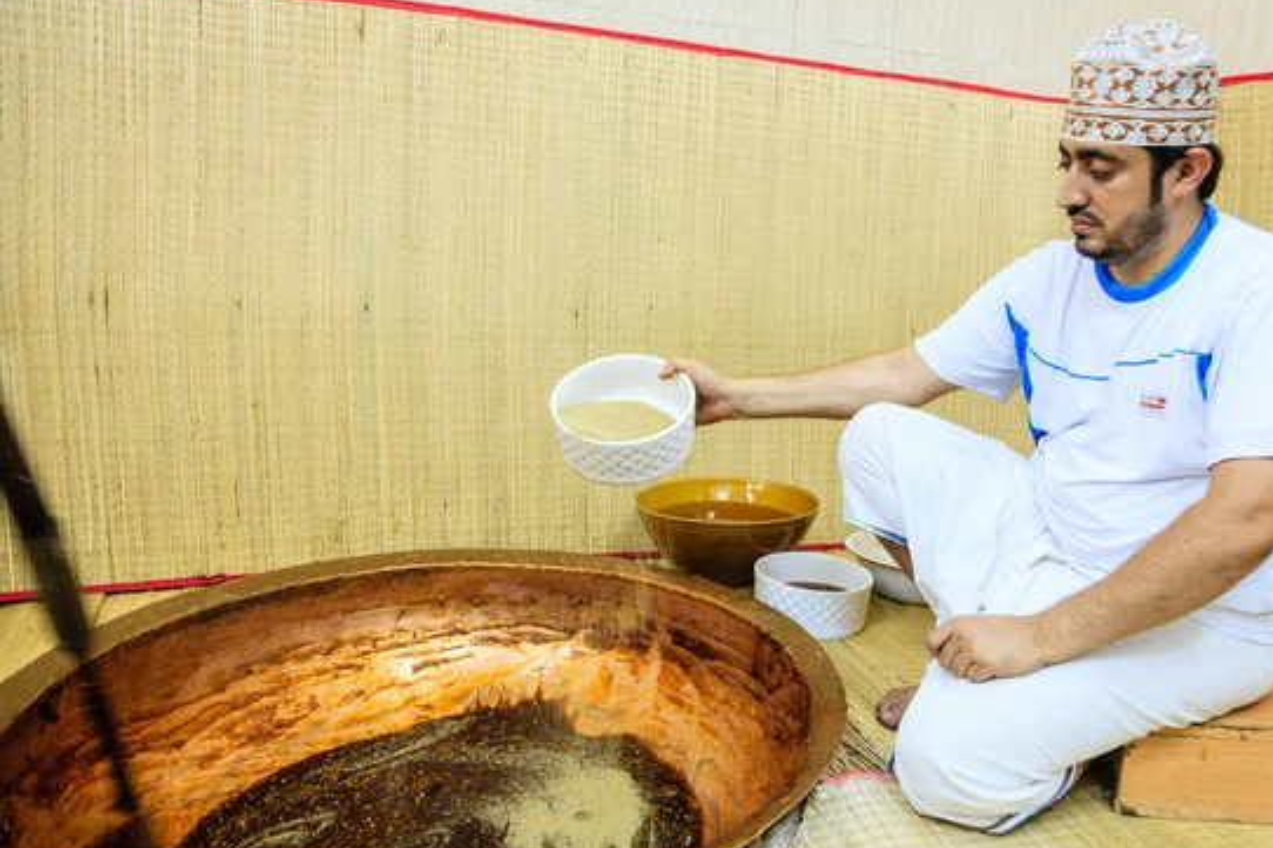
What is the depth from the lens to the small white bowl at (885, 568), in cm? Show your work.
Edges: (852, 530), (913, 605)
Actual span across the line of sight ~ 22.9 cm
Span in the image = sqrt((913 - 852)**2 + (605 - 530)**2) = 97 px
Focal length ~ 950 px
Depth = focal length * actual span / span in the image = 950 * 22.9 / 97 = 224.3 cm
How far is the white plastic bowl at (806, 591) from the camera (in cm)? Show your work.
Edges: (753, 594), (871, 594)
Actual span across the line of sight ~ 25.2 cm
Span in the image = 871 - 753 = 118 px
Depth = focal length * actual span / span in the image = 950 * 25.2 / 118 = 202.9 cm
